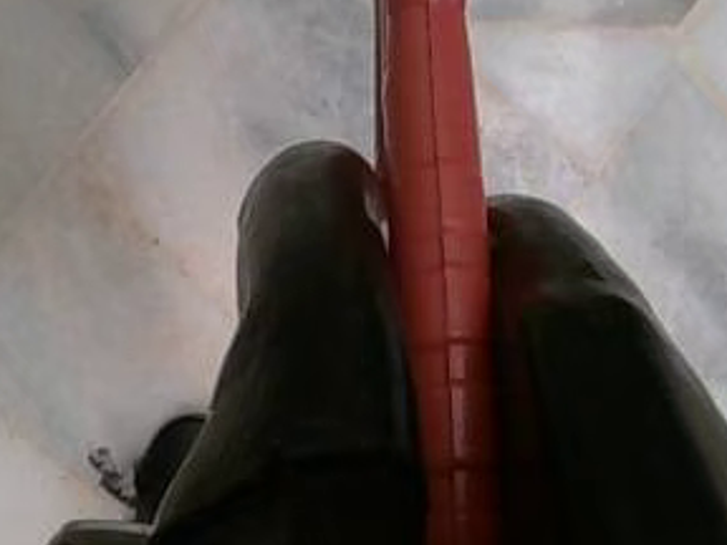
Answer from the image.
What's the range from the camera to the spot at pixel column 528, row 26?
a: 1.033 m
b: 0.404 m
c: 0.646 m
c
How far away does the spot at pixel column 513, row 500 sit from the point where this was shot?
a: 0.036 m
b: 0.019 m
c: 0.067 m
d: 0.010 m
c
What's the distance to the spot at pixel column 410, row 18 from the camera position?
a: 0.052 m
b: 0.132 m
c: 0.083 m
d: 0.033 m
c
Estimate how far from the lens the spot at pixel column 627, row 124 is.
a: 1.019 m
b: 0.650 m
b
How far into the scene is the spot at pixel column 405, row 23, counting from the camera?
a: 0.083 m
b: 0.052 m
a
am i right that the spot at pixel column 6, row 124 is further from camera than the spot at pixel column 407, row 195
a: Yes
b: No
a
